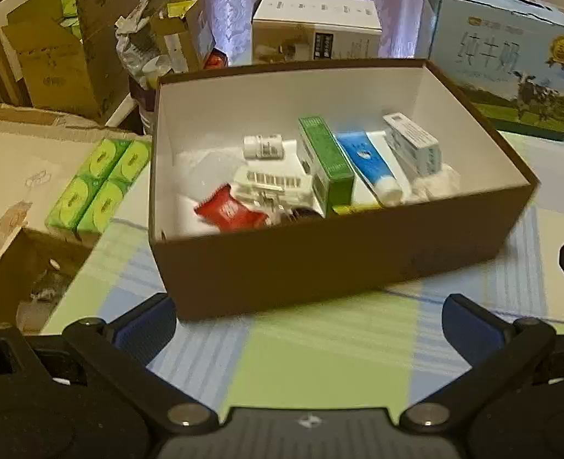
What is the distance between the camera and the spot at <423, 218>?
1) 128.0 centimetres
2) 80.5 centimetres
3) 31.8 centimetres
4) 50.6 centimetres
3)
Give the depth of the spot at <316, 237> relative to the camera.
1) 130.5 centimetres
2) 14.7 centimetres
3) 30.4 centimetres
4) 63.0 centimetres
3)
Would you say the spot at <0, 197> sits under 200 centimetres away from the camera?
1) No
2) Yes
2)
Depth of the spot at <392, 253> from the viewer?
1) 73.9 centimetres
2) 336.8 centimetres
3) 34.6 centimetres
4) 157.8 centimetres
3)
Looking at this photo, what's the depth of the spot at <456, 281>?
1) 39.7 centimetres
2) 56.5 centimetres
1)
